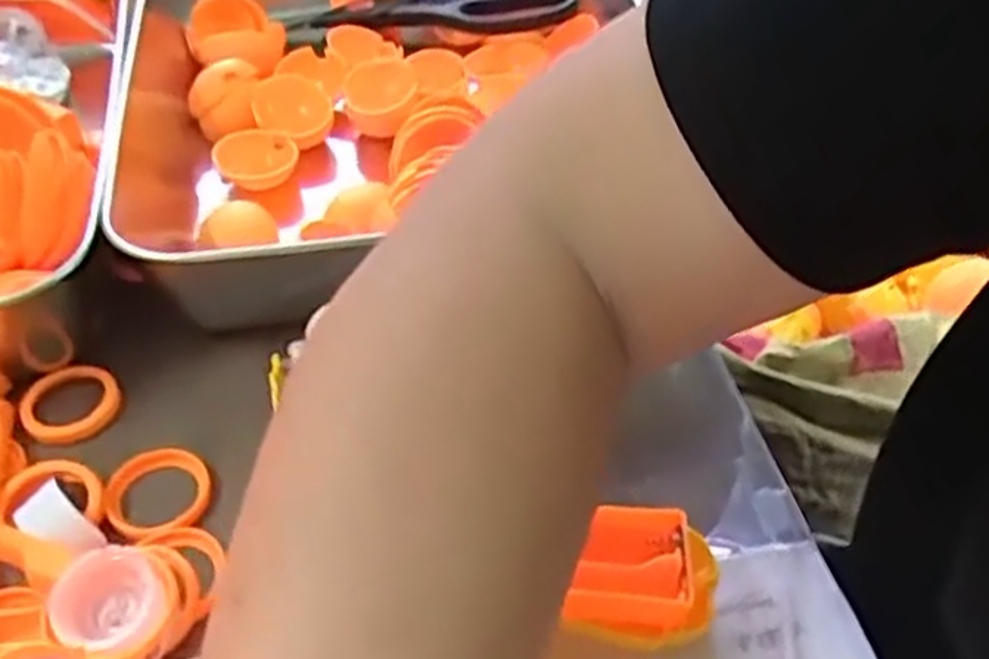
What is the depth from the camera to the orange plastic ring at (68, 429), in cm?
35.3
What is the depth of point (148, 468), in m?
0.32
